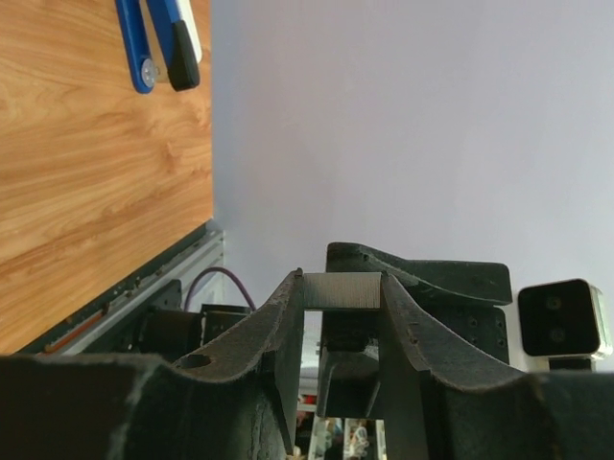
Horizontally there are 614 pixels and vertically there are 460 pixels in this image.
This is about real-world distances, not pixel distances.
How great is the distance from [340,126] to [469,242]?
0.307 meters

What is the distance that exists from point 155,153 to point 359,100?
1.135ft

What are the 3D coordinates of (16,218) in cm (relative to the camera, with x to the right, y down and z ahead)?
(-20.1, -0.8, 30.6)

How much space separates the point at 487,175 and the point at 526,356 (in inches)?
20.50

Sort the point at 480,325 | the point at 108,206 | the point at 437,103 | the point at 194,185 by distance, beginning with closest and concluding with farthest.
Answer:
1. the point at 480,325
2. the point at 108,206
3. the point at 194,185
4. the point at 437,103

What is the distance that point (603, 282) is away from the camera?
0.700 metres

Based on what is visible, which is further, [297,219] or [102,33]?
[297,219]

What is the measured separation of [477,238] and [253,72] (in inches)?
18.79

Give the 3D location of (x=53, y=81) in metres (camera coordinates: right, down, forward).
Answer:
(-0.191, -0.112, 0.330)

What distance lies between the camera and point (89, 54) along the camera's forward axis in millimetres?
370

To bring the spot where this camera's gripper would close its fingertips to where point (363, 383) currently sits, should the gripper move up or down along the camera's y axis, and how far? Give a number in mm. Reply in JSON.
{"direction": "down", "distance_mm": 52}

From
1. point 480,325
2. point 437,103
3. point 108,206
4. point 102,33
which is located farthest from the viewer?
point 437,103

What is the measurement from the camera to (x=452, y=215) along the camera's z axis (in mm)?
711

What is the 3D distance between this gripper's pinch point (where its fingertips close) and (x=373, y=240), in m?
0.599

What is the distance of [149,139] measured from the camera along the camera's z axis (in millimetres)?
482

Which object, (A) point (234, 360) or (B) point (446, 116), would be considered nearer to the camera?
(A) point (234, 360)

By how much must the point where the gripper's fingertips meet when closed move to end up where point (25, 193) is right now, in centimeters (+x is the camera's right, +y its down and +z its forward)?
(-21.2, -4.5, 16.3)

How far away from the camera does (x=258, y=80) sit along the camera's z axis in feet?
2.285

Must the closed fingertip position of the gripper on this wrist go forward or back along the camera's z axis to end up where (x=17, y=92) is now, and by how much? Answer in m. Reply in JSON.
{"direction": "forward", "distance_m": 0.151}

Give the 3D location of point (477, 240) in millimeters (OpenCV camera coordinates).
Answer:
(304, 18, 715)

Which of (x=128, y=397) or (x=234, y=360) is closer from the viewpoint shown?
(x=128, y=397)

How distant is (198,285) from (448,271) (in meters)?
0.515

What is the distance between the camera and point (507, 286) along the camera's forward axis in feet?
0.701

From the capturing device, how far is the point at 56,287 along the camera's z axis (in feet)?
1.149

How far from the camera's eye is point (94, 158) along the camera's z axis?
15.29 inches

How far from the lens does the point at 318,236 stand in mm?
751

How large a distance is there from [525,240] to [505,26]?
1.174ft
